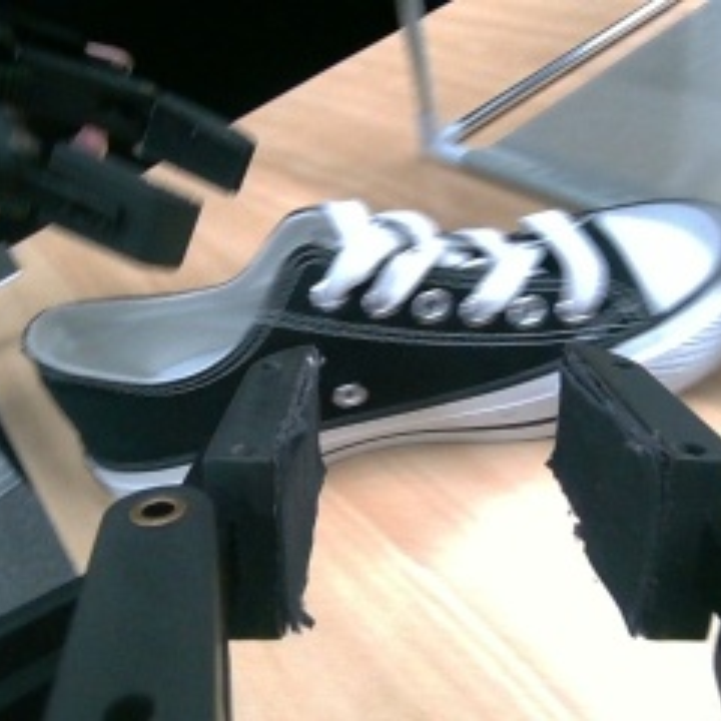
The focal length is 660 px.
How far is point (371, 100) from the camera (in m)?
0.456
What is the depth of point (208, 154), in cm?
25.4
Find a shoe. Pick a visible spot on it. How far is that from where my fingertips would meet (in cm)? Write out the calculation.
Where the fingertips would meet: pixel (435, 398), depth ≈ 11.2 cm
Shoe: pixel (440, 316), depth ≈ 20.6 cm
Forward = object depth - fingertip depth = 20.6 - 11.2 = 9.4 cm
Right of the fingertips ≈ 0.9 cm
Down from the fingertips ≈ -2.0 cm
Straight-line distance = √(forward² + right² + down²) = √(9.4² + 0.9² + (-2.0)²) = 9.7 cm
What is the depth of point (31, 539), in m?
1.043
